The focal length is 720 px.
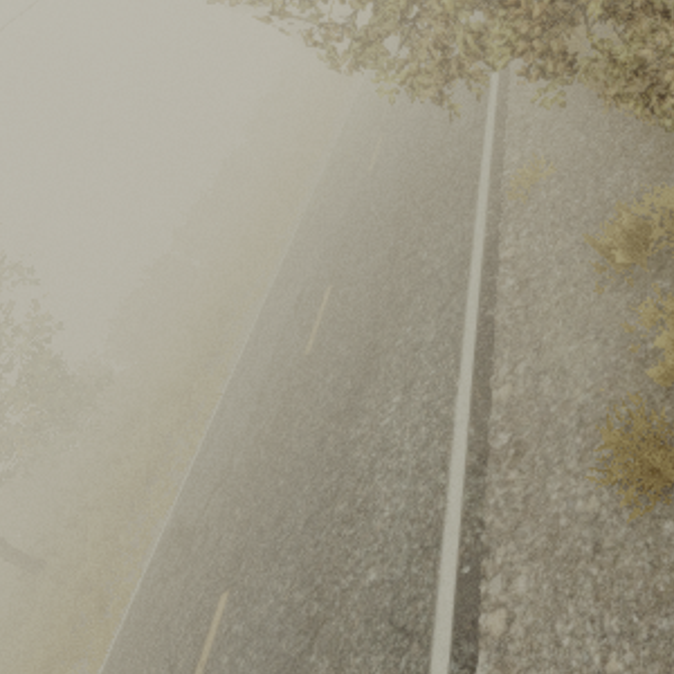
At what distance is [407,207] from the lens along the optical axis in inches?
438

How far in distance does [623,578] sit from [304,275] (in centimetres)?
1014

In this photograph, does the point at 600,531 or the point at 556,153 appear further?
the point at 556,153

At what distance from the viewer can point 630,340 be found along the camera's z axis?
18.1ft

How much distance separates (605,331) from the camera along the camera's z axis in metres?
5.82

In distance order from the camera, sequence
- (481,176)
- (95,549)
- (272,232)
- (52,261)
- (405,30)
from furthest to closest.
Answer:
(52,261) → (272,232) → (95,549) → (481,176) → (405,30)

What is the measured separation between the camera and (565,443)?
5.58 m

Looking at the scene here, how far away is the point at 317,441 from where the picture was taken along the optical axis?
8962mm

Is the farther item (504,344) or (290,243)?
(290,243)

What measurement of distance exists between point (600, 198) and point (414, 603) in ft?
13.2

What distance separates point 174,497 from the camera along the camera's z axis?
1361 cm

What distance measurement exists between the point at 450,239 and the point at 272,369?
4287mm

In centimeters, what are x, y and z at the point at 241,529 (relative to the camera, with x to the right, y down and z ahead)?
(-107, 217, 944)

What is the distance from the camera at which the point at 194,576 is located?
996 cm

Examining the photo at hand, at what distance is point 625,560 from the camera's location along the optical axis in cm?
459

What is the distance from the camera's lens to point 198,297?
930 inches

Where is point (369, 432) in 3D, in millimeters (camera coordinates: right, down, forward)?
(387, 940, 8003)

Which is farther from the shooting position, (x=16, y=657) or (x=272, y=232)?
(x=272, y=232)

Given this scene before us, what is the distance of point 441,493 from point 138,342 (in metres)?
24.2

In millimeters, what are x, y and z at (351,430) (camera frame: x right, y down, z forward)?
(206, 956, 8382)

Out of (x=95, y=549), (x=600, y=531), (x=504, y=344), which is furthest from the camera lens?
(x=95, y=549)
